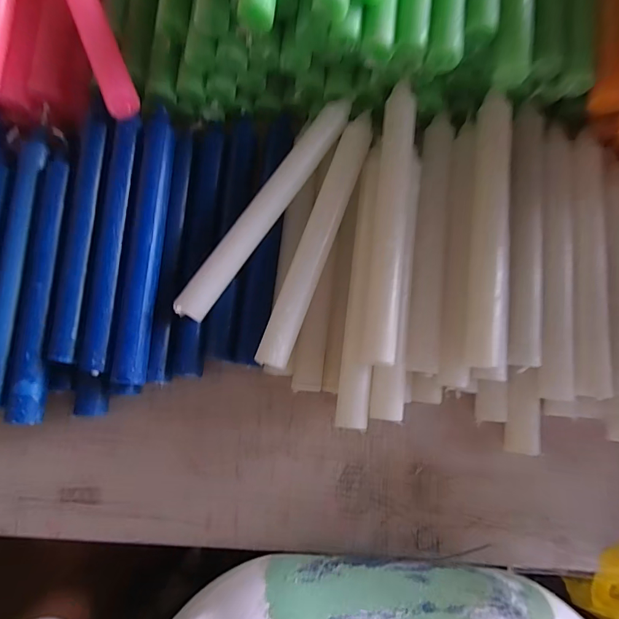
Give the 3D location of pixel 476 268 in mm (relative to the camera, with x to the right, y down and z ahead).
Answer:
(115, -28, 277)

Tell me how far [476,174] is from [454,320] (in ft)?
0.350

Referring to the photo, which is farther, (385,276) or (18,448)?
(18,448)

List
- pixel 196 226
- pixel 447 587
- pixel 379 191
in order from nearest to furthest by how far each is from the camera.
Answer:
1. pixel 447 587
2. pixel 379 191
3. pixel 196 226

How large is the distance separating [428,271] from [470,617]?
206 mm

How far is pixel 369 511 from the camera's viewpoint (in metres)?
0.300

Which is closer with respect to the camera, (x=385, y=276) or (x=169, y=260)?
(x=385, y=276)

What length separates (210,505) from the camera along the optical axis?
0.302m

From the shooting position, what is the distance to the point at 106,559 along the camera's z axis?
0.383 meters

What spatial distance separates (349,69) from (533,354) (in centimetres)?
25.1

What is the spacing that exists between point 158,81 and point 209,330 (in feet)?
0.641

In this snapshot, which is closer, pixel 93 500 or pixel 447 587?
pixel 447 587

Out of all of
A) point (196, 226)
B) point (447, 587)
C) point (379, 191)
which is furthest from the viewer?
point (196, 226)

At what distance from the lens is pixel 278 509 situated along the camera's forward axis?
0.985ft

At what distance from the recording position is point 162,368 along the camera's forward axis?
0.296 metres

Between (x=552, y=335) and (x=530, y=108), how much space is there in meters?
0.177

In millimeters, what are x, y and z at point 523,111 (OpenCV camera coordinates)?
(167, -155, 313)

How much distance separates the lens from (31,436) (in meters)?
0.307

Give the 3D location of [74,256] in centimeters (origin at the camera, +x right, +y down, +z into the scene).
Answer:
(-16.9, -3.8, 28.8)

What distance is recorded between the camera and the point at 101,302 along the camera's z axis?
0.281m

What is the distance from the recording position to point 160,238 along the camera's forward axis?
0.298 m

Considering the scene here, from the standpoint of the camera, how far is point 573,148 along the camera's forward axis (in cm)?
30.4

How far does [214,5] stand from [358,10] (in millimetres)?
98
